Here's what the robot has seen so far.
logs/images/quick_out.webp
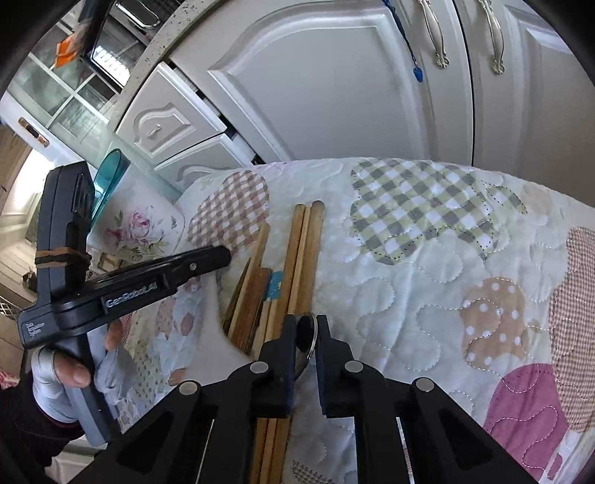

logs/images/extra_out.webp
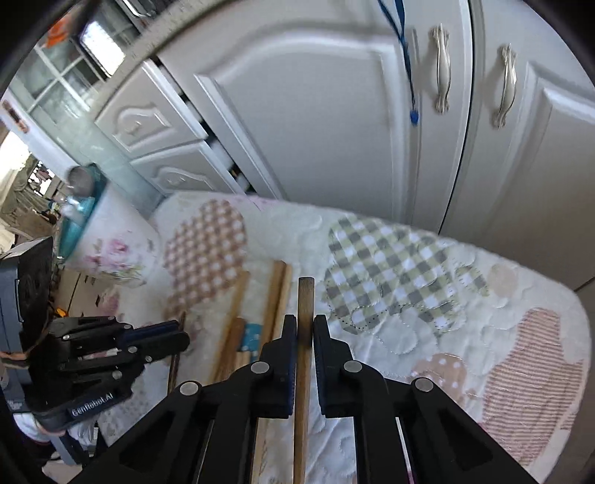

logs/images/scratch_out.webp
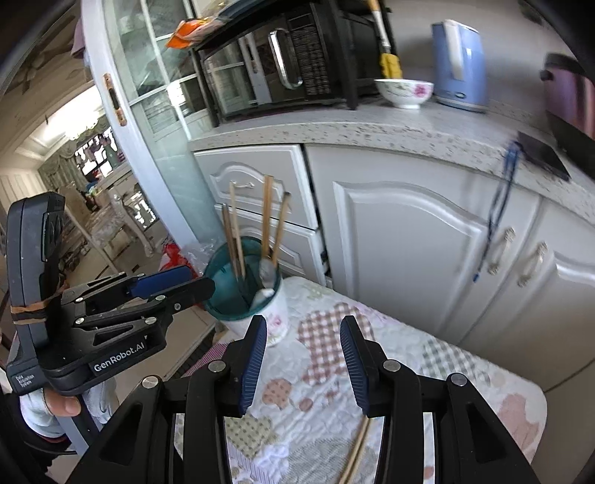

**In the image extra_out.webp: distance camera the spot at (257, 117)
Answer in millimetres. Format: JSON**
{"estimate_mm": 314}

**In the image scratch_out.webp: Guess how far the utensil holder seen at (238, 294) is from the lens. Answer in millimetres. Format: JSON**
{"estimate_mm": 355}

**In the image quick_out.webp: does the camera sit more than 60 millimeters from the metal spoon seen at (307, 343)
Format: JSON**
{"estimate": true}

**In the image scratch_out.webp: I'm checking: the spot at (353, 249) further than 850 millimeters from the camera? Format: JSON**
{"estimate": false}

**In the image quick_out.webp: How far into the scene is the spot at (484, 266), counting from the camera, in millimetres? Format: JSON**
{"estimate_mm": 98}

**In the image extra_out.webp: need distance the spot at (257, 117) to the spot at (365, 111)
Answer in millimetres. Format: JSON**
{"estimate_mm": 176}

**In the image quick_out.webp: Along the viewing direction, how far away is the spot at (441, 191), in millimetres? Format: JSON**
{"estimate_mm": 126}

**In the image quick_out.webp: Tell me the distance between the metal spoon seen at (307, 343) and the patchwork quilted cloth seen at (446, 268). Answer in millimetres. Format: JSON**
{"estimate_mm": 89}

